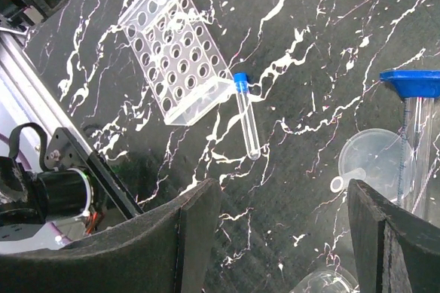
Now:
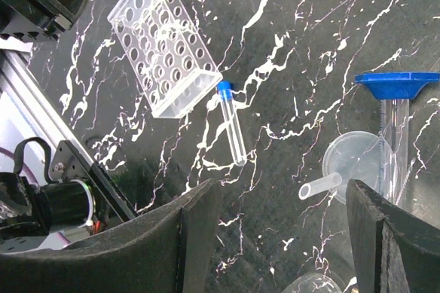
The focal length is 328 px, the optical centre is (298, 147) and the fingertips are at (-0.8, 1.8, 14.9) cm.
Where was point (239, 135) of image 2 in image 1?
[253, 128]
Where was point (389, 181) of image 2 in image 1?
[408, 179]
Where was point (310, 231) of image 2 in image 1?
[322, 227]
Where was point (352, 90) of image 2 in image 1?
[373, 88]
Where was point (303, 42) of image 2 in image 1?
[324, 37]
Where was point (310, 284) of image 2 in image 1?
[320, 281]
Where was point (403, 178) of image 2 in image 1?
[423, 176]
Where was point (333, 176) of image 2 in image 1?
[357, 172]
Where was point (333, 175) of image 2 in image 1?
[357, 170]
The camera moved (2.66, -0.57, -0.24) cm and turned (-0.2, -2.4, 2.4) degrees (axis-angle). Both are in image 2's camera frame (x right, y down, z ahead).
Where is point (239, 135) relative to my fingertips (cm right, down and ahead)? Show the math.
In image 1: (253, 128)
Lens distortion: small
Without the rotation = (253, 128) rotated by (0.2, 2.4, -2.4) degrees = (266, 129)
Parallax in x = 266 − 239 = 27 px
Pixels from centre = 266 − 298 = -32 px
Depth = (focal length × move right − pixels from centre × move ahead) / parallax = (328 × 2.66 − (-32) × (-0.24)) / 27 = (872.48 − 7.68) / 27 = 864.8 / 27 = 32.0 cm
Right of the camera ≈ -5.9 cm
Down from the camera ≈ -1.1 cm
From the fingertips = (right, down, depth) − fingertips = (-5.9, -1.1, 32.0) − (-0.8, 1.8, 14.9) = (-5.1, -2.9, 17.1) cm
Would the fingertips close on that exact spot? no
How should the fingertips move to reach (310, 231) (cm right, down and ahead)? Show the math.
In image 1: (322, 227)
Lens distortion: small
Without the rotation = (322, 227) rotated by (0.2, 2.4, -2.4) degrees = (339, 225)
Parallax in x = 339 − 310 = 29 px
Pixels from centre = 339 − 298 = 41 px
Depth = (focal length × move right − pixels from centre × move ahead) / parallax = (328 × 2.66 − 41 × (-0.24)) / 29 = (872.48 − (-9.84)) / 29 = 882.32 / 29 = 30.4 cm
Right of the camera = (x − centre x) × depth / focal length = (310 − 298) × 30.4 / 328 = 1.1 cm
Down from the camera = (y − centre y) × depth / focal length = (231 − 147) × 30.4 / 328 = 7.8 cm
From the fingertips = (right, down, depth) − fingertips = (1.1, 7.8, 30.4) − (-0.8, 1.8, 14.9) = (1.9, 6.0, 15.5) cm
Would the fingertips close on that exact spot? no
